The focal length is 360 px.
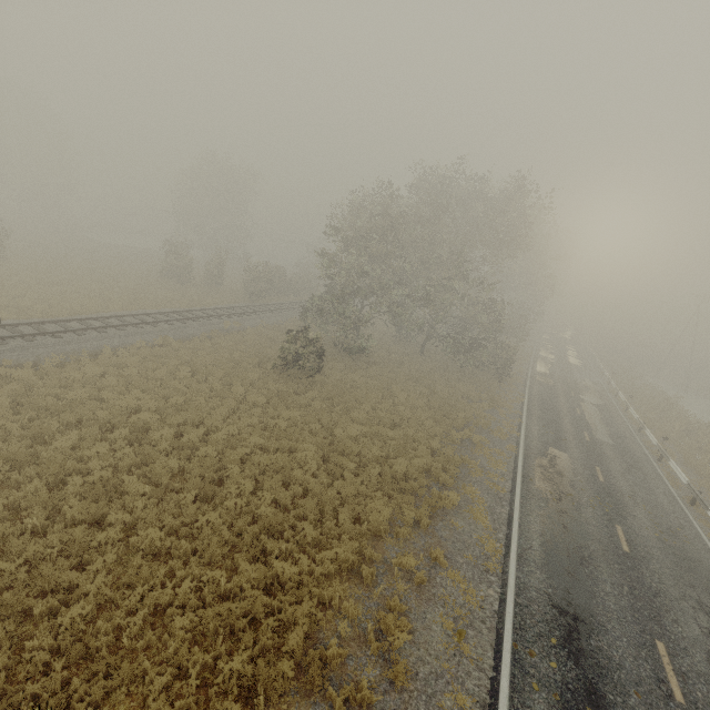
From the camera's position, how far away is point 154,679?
631 cm

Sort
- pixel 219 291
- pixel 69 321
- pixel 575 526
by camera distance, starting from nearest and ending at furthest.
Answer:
pixel 575 526 < pixel 69 321 < pixel 219 291

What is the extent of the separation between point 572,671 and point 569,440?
48.7 ft

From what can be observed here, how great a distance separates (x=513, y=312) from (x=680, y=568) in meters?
29.5

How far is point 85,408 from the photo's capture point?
12.8 m

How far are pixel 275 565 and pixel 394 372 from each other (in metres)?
18.4

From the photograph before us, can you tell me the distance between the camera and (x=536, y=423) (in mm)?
22234

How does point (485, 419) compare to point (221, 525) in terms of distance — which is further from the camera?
point (485, 419)

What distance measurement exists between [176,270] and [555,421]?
1374 inches

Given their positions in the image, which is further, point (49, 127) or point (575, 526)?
point (49, 127)

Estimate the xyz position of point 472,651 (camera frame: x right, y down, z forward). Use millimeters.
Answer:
(2676, 6785, 8117)

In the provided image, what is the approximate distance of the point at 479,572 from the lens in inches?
406

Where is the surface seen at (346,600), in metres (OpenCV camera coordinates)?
(-0.20, 5.99, 8.66)

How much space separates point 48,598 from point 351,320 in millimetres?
18282

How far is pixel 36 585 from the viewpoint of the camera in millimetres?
7387

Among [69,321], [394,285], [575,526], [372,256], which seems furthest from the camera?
[394,285]

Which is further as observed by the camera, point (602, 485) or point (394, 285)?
point (394, 285)

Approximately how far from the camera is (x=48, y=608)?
7031mm

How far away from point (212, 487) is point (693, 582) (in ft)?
51.9

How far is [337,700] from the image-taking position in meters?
6.50
